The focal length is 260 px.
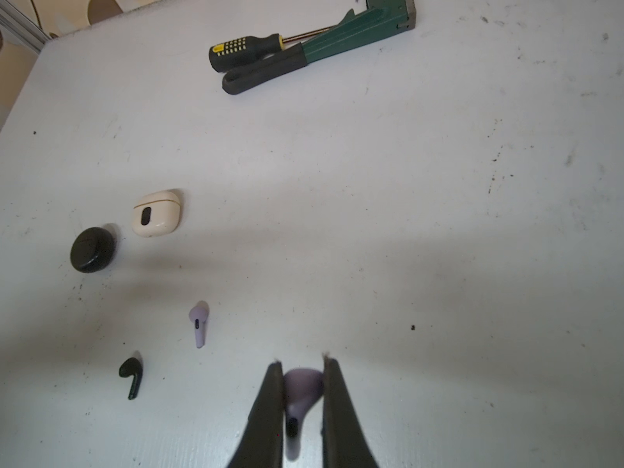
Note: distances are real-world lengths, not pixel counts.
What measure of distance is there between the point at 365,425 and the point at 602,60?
0.323 m

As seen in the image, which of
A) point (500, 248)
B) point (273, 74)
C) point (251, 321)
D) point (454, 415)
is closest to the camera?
point (454, 415)

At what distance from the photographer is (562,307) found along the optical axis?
6.98 inches

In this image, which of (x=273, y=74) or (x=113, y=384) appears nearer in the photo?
(x=113, y=384)

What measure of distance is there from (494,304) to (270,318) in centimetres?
16.6

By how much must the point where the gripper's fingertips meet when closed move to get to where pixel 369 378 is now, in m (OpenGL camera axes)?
(0.046, -0.049, -0.098)

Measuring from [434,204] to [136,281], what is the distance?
0.300 metres

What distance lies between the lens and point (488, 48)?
0.809 ft

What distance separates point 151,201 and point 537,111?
36.2cm

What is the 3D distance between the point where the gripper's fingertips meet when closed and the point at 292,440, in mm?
17

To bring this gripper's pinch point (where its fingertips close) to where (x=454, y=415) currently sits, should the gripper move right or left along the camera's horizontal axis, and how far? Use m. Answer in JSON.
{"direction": "right", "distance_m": 0.096}

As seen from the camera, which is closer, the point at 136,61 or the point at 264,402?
the point at 264,402

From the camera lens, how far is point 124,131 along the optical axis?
1.176 ft

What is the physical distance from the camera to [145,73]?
0.388 m

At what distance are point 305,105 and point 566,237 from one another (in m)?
0.246

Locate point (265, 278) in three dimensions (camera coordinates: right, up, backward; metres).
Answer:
(-0.042, -0.037, -0.236)

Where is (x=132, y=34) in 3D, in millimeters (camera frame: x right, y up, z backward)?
(-318, 329, -439)

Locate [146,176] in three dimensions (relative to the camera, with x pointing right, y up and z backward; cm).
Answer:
(-20.9, 6.9, -31.9)

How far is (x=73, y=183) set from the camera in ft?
1.161

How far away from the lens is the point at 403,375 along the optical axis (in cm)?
18.8

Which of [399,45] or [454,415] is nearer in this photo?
[454,415]

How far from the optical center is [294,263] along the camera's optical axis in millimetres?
233

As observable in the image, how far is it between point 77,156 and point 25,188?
10.1 centimetres

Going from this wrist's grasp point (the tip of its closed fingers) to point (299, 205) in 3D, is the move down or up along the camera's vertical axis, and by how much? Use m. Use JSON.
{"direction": "up", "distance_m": 0.074}

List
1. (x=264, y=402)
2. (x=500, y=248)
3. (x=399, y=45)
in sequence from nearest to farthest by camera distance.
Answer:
(x=264, y=402), (x=500, y=248), (x=399, y=45)

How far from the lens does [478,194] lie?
0.691 feet

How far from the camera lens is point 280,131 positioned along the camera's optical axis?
0.926 ft
